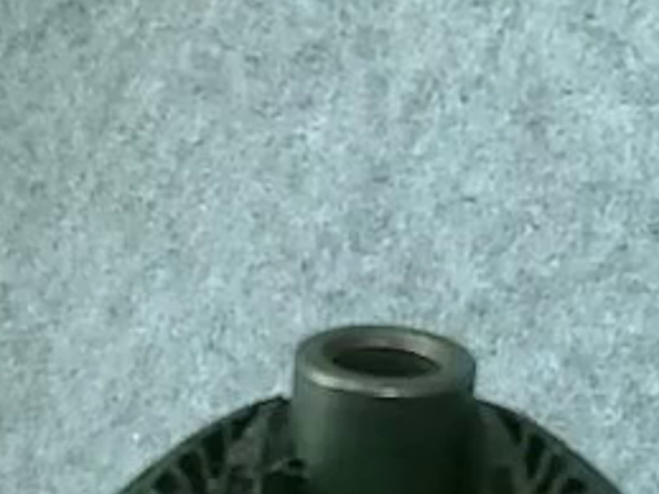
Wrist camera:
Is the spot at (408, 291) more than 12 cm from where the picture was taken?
yes
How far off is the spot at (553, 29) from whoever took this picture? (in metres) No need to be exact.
It's 0.21 m away.
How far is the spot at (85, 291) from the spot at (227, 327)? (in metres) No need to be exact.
Approximately 0.04 m.
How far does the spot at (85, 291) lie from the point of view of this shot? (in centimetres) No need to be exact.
Approximately 25 cm.
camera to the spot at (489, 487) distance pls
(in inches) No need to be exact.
Looks like 4 in.
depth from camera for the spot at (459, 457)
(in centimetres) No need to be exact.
Looks like 12 cm.
